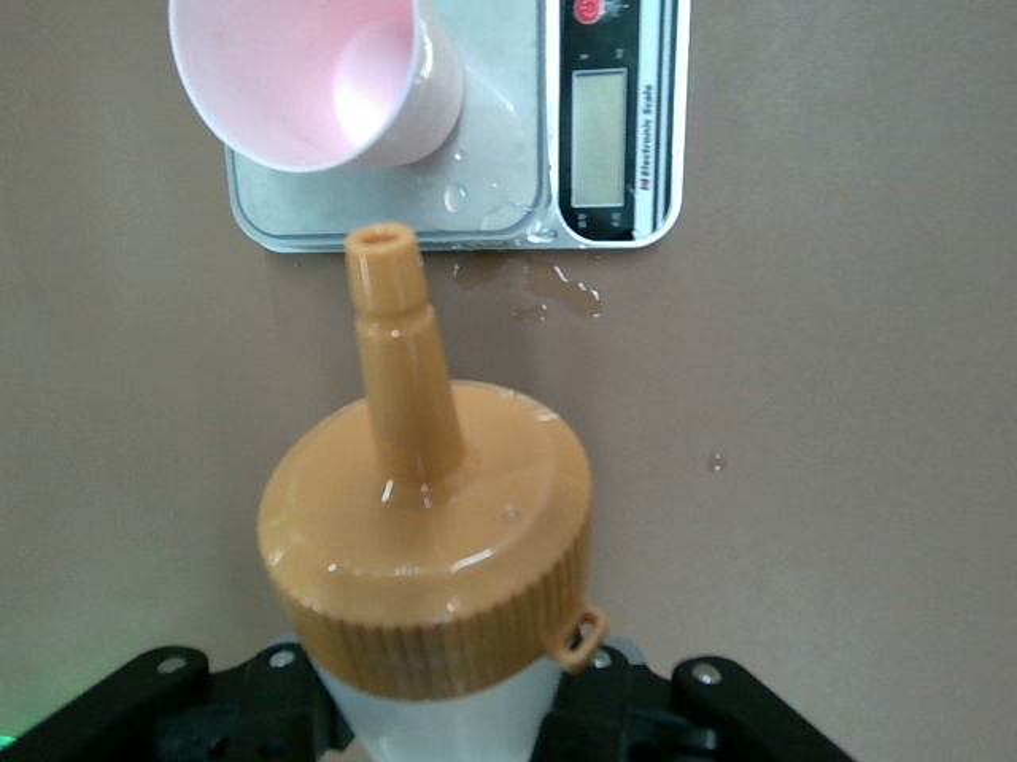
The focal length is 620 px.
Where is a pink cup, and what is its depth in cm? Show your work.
Location: (309, 86)
Opposite edges: (185, 85), (461, 85)
Span in the image = 461 - 185 = 276 px
True span ~ 9.4 cm
Depth = focal length * true span / span in the image = 620 * 9.4 / 276 = 21.1 cm
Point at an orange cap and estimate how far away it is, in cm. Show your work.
Location: (425, 519)
Opposite edges: (393, 225), (446, 697)
Span in the image = sqrt((446 - 393)**2 + (697 - 225)**2) = 475 px
True span ~ 6.6 cm
Depth = focal length * true span / span in the image = 620 * 6.6 / 475 = 8.6 cm
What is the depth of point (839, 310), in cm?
27.3
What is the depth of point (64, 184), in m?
0.34
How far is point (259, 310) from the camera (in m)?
0.33
